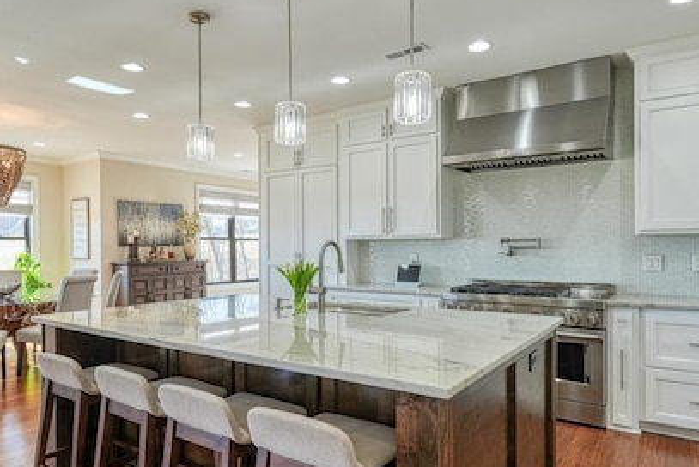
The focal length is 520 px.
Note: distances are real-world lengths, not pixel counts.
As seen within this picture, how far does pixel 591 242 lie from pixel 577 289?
438mm

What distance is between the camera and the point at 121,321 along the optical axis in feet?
8.14

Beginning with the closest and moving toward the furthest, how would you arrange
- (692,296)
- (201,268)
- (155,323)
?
(155,323), (692,296), (201,268)

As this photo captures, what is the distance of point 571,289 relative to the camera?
156 inches

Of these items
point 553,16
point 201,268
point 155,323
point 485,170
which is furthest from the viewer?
point 201,268

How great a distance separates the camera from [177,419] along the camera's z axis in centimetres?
184

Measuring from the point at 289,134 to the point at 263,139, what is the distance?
9.37ft

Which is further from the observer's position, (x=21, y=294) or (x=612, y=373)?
(x=21, y=294)

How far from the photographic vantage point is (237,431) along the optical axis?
1735 millimetres

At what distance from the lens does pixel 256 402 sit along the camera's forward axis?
2070mm

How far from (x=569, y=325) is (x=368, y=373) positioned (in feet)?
8.50

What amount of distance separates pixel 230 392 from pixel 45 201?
6.44 m

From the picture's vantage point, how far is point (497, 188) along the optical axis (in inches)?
180

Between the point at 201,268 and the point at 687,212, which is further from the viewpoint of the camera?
the point at 201,268

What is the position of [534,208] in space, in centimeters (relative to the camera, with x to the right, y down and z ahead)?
(153, -20, 438)

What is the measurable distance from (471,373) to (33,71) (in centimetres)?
399

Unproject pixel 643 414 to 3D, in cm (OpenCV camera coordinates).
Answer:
(193, 120, 345)

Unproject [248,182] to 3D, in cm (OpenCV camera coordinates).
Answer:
(-190, -93, 964)

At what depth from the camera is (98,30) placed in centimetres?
322

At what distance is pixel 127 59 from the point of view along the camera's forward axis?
371 cm

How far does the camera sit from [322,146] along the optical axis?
516 centimetres

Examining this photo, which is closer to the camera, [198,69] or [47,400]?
[47,400]

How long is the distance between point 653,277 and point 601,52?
1665 millimetres
